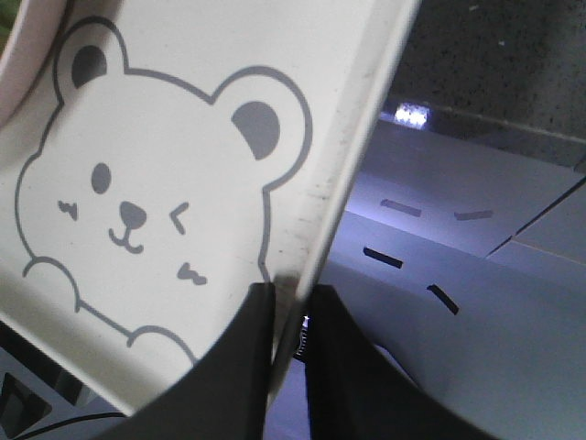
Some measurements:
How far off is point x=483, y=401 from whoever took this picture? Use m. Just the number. 1.01
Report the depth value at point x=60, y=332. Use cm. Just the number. 15
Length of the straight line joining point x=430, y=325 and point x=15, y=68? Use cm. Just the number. 106
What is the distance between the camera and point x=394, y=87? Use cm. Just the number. 26
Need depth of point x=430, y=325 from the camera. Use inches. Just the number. 42
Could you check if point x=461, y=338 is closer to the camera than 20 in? no
